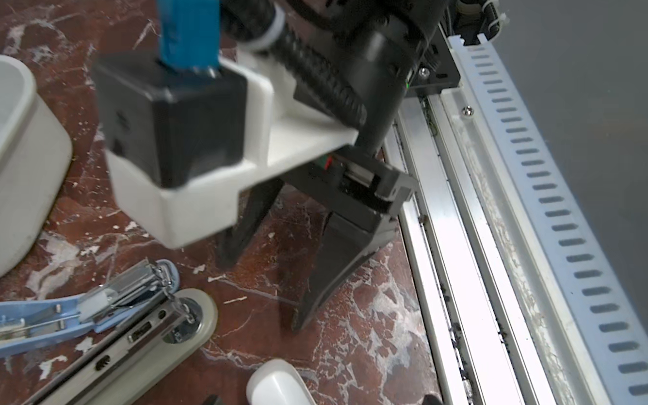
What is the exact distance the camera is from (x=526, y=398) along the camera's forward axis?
18.4 centimetres

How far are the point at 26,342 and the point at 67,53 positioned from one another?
1.012 feet

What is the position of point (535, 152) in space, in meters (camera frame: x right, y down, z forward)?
(0.173, -0.037, 0.271)

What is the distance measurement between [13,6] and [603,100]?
64.9cm

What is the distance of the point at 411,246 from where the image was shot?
23.4cm

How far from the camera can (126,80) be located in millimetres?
80

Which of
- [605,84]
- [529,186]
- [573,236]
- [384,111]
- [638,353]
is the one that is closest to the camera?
[384,111]

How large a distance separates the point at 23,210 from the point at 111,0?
29.9cm

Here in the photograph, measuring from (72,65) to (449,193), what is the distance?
0.394 metres

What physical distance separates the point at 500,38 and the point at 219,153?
1.163 ft

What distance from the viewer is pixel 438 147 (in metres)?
0.288

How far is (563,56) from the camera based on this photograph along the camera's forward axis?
328mm

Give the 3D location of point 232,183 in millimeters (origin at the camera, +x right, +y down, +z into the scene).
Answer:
(-28, -5, 101)

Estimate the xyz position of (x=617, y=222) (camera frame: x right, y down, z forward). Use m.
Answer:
(0.212, 0.014, 0.236)

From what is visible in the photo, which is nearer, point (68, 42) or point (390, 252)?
point (390, 252)

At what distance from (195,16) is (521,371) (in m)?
0.231

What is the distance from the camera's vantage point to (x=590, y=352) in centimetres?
19.3

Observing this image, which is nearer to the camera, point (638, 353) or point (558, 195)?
point (638, 353)

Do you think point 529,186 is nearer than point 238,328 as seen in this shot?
No

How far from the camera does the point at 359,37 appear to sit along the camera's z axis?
15.3cm

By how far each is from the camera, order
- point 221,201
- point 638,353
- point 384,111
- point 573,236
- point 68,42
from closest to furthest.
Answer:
point 221,201
point 384,111
point 638,353
point 573,236
point 68,42

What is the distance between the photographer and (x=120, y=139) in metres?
0.088

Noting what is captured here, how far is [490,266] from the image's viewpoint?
0.225 metres
